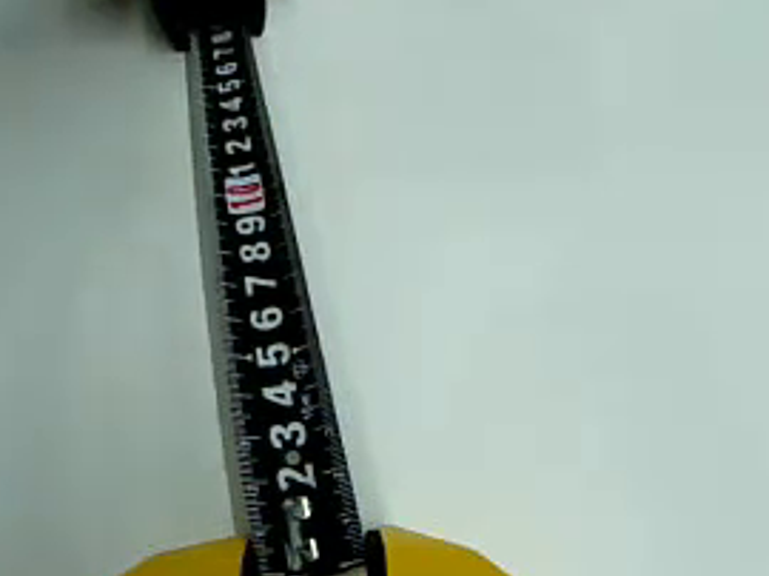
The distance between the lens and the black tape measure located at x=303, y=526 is 115 mm.
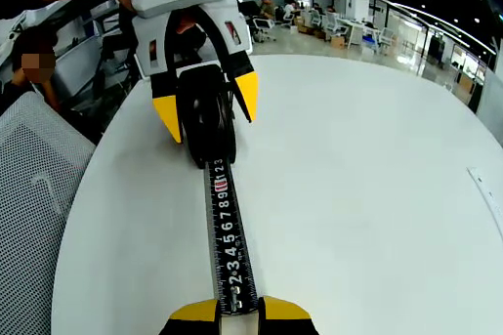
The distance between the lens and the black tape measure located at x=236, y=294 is 114 mm.
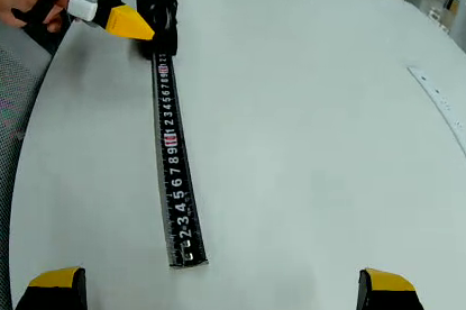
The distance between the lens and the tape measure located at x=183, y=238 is 152 mm.
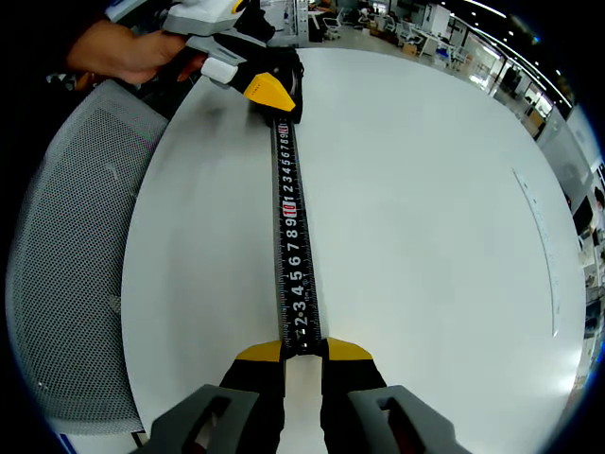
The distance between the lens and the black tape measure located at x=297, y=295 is 118 mm.
